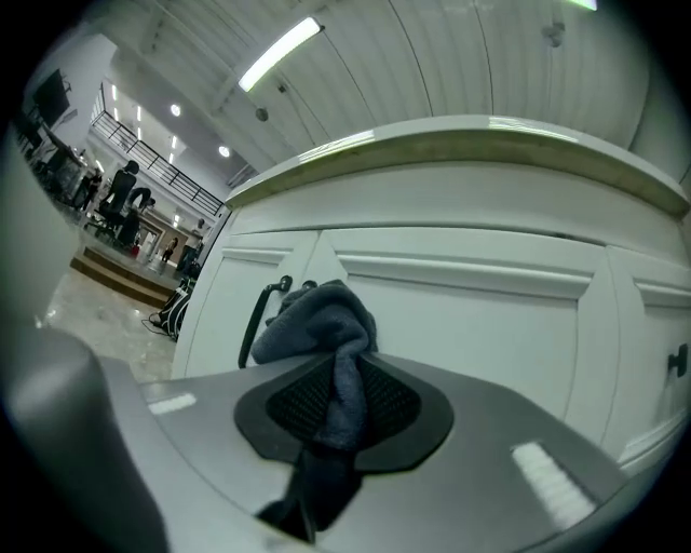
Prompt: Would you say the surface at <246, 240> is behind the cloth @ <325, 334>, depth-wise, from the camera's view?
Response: Yes.

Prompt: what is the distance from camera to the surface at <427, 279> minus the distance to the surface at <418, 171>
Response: -4.1 centimetres.

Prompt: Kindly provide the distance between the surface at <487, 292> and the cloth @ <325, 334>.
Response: 11.3 centimetres.

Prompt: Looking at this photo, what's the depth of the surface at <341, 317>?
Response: 10.5 centimetres.

